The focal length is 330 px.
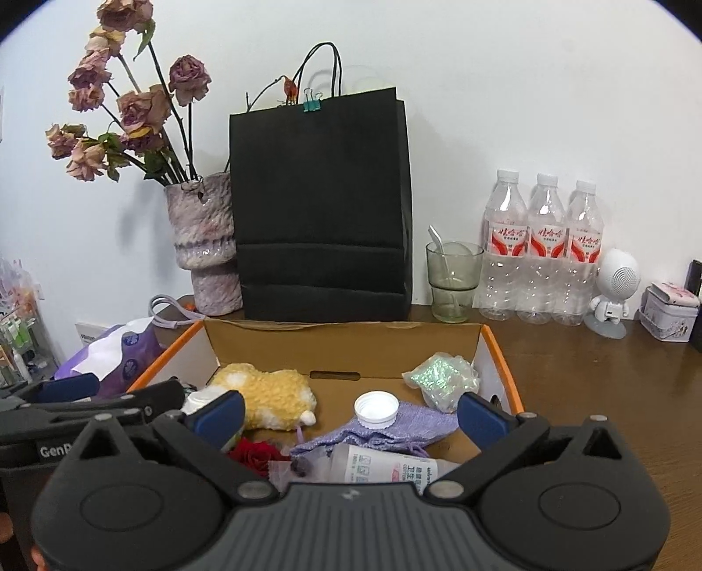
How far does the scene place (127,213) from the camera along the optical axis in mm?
640

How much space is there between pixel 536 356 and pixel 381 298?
0.226 meters

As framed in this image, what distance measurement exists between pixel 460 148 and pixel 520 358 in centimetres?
31.1

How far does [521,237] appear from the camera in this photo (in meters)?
0.405

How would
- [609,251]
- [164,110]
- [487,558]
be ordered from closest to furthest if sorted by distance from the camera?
[487,558]
[164,110]
[609,251]

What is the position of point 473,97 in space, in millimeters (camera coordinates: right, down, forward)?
(176, -320, 374)

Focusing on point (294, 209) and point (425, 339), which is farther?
point (294, 209)

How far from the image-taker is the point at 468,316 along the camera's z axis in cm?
47.8

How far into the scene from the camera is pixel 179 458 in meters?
0.065

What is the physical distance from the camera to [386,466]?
17.4 cm

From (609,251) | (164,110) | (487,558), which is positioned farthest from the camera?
(609,251)

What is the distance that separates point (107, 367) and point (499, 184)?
0.555 metres

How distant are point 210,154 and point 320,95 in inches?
9.35

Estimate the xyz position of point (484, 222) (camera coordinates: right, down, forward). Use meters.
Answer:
(0.201, -0.144, 0.455)

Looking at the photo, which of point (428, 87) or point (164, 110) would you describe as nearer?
point (164, 110)

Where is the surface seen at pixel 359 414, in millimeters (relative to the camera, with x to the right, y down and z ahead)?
(6, 89, 289)

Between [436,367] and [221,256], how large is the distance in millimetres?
377

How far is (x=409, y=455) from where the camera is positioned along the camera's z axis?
188 mm

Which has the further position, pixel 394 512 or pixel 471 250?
pixel 471 250

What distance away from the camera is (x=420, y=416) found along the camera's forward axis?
0.293 m

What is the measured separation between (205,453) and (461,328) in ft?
0.972

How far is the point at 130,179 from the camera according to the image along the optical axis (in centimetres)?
59.5

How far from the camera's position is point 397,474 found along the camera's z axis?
0.563 ft
